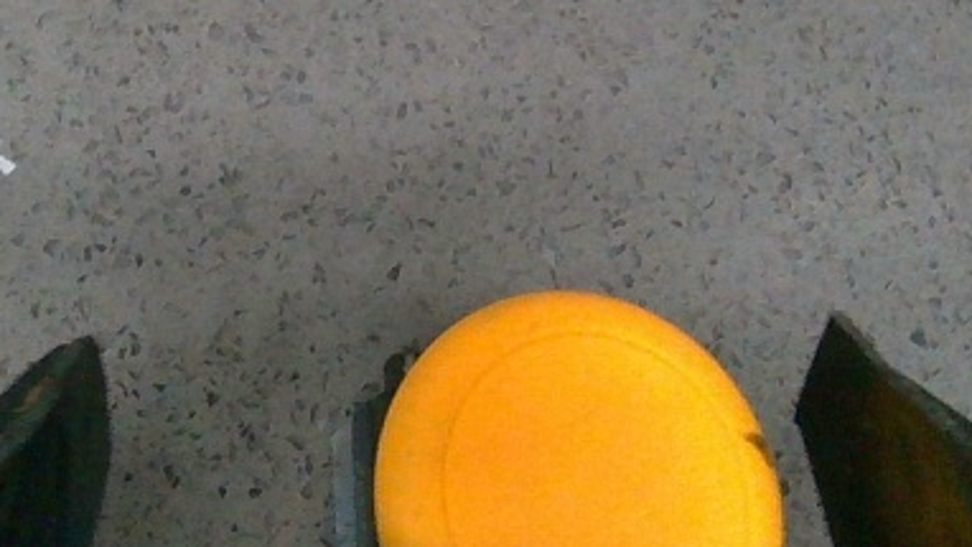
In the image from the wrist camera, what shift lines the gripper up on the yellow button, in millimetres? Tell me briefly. Translate 12 millimetres to the right and 2 millimetres down.
